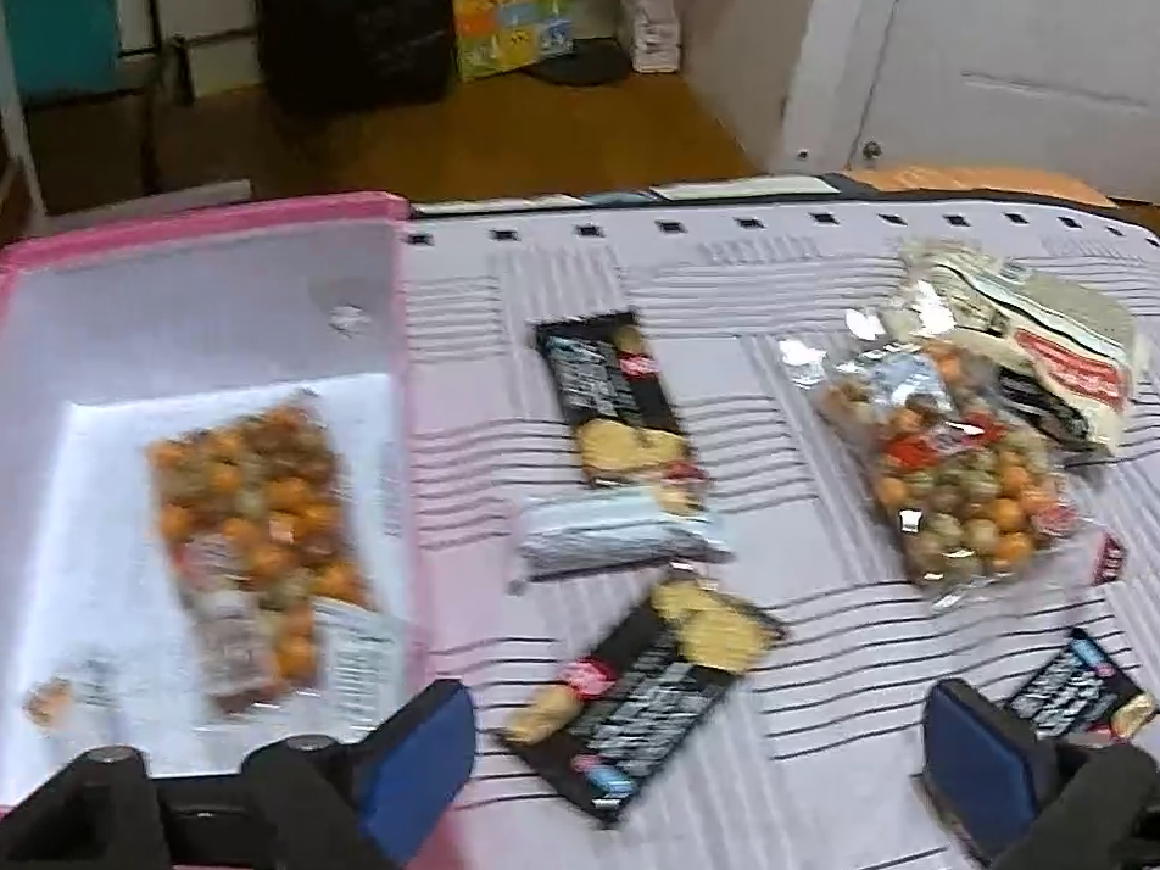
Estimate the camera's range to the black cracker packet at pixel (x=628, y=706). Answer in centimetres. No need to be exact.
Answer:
approx. 34 centimetres
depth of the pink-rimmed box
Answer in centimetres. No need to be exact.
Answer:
approx. 39 centimetres
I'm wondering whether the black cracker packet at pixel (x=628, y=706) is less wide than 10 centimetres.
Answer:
yes
